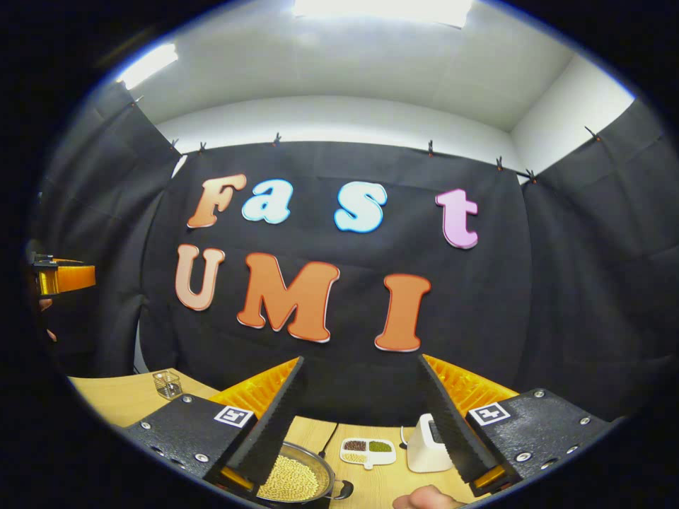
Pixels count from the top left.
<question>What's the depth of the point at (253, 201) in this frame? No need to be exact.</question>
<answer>0.88 m</answer>
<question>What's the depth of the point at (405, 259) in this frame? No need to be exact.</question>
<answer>0.76 m</answer>
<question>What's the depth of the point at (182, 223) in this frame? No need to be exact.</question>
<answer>0.88 m</answer>
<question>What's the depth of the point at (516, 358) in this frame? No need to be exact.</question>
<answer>0.60 m</answer>
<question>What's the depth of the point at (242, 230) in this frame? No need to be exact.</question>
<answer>0.84 m</answer>
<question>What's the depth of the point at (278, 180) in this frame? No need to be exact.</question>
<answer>0.91 m</answer>
